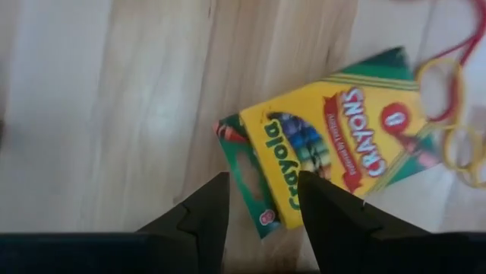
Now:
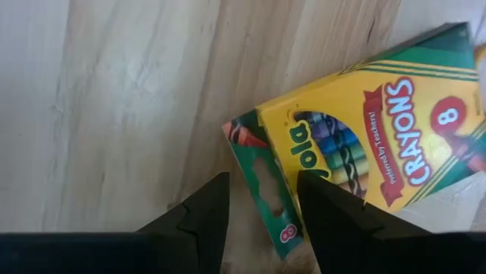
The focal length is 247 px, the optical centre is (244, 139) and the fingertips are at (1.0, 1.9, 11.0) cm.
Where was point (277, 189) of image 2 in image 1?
[257, 177]
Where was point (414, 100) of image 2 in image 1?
[365, 104]
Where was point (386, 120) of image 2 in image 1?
[343, 120]
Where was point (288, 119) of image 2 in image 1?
[263, 117]
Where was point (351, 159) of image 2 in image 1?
[316, 152]
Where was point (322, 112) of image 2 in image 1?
[290, 113]
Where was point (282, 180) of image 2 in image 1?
[260, 168]
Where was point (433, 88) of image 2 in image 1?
[380, 96]
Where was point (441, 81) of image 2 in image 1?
[386, 90]
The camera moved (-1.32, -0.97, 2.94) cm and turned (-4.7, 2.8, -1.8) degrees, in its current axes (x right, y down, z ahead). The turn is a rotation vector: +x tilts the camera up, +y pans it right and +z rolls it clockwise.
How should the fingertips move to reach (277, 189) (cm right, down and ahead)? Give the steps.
Same point in image 1: (257, 177)
Lens distortion: small
Corrected for the turn = (257, 177) rotated by (4.7, -2.8, 1.8) degrees = (244, 157)
Parallax in x = 244 − 277 = -33 px
Pixels from centre = 244 − 244 = 0 px
Depth = (focal length × move right − pixels from centre × move ahead) / parallax = (247 × (-1.32) − 0 × 2.94) / (-33) = (-326.04 − 0) / (-33) = -326.04 / (-33) = 9.9 cm
Right of the camera = (x − centre x) × depth / focal length = (277 − 244) × 9.9 / 247 = 1.3 cm
Down from the camera = (y − centre y) × depth / focal length = (189 − 139) × 9.9 / 247 = 2.0 cm
From the fingertips = (right, down, depth) − fingertips = (1.3, 2.0, 9.9) − (1.0, 1.9, 11.0) = (0.3, 0.1, -1.1) cm
Would closing now pinch that exact spot? yes
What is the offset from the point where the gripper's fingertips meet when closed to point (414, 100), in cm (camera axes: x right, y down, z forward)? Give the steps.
Same point in image 1: (365, 104)
Lens distortion: small
Corrected for the turn = (365, 104) rotated by (4.7, -2.8, 1.8) degrees = (353, 88)
Parallax in x = 353 − 414 = -61 px
Pixels from centre = 353 − 244 = 109 px
Depth = (focal length × move right − pixels from centre × move ahead) / parallax = (247 × (-1.32) − 109 × 2.94) / (-61) = (-326.04 − 320.46) / (-61) = -646.5 / (-61) = 10.6 cm
Right of the camera = (x − centre x) × depth / focal length = (414 − 244) × 10.6 / 247 = 7.3 cm
Down from the camera = (y − centre y) × depth / focal length = (100 − 139) × 10.6 / 247 = -1.7 cm
From the fingertips = (right, down, depth) − fingertips = (7.3, -1.7, 10.6) − (1.0, 1.9, 11.0) = (6.3, -3.6, -0.4) cm
Would closing now pinch that exact spot? no
